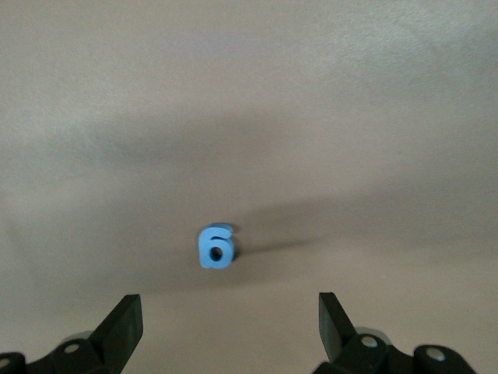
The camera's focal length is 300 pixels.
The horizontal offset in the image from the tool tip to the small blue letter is 1.4 cm left.
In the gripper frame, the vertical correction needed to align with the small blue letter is 0.7 cm up.
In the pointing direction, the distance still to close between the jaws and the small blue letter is 5.9 cm.
